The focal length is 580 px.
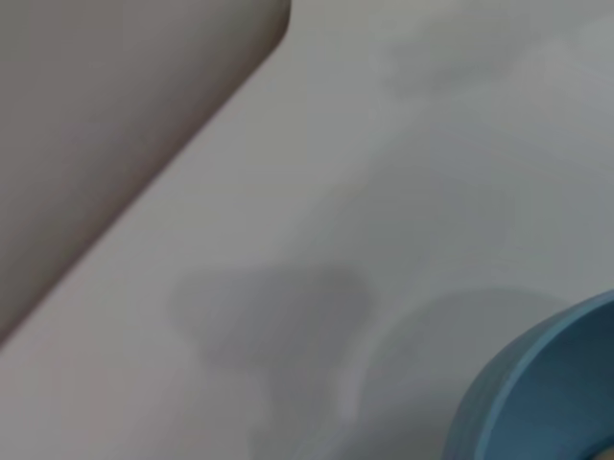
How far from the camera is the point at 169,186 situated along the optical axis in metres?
0.352

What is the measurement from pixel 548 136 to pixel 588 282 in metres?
0.089

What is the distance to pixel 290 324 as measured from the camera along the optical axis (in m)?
0.307

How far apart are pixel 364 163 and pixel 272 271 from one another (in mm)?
85

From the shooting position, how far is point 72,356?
31.4cm

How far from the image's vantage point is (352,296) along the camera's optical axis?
0.309m

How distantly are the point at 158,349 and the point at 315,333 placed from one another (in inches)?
3.27

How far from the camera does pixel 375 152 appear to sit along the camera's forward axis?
346 mm

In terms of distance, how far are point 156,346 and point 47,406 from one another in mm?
62

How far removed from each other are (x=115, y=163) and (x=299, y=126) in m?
0.117

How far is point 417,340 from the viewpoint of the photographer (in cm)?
29.5

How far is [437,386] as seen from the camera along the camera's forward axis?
284 mm

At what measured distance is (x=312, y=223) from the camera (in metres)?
0.330

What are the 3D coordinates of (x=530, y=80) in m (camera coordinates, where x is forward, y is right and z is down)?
(0.355, 0.138, -0.092)

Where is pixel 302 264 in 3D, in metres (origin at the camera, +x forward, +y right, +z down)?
(0.320, 0.001, 0.017)

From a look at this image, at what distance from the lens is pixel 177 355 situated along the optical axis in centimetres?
30.7

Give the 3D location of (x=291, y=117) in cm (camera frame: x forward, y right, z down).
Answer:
(36.4, -0.6, -7.2)

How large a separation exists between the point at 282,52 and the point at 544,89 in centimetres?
16.4
